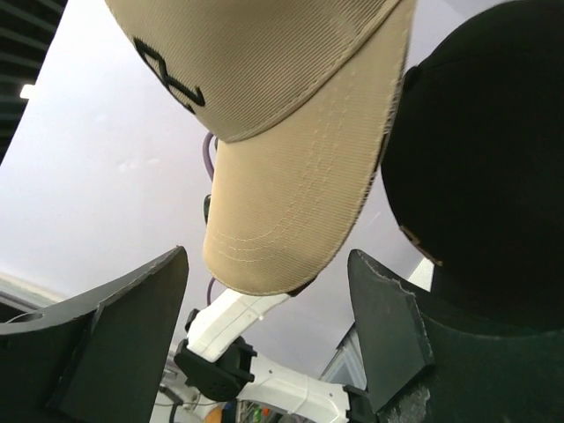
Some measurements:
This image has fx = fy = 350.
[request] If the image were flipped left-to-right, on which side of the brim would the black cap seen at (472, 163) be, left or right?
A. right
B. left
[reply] B
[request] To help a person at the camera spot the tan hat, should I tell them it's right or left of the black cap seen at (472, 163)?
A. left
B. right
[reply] A
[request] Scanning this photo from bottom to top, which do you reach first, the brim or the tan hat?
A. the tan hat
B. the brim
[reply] B
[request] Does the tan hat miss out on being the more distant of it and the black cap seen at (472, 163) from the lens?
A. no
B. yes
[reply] B
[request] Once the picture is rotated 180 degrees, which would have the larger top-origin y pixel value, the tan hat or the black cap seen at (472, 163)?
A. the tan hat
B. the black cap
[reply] A
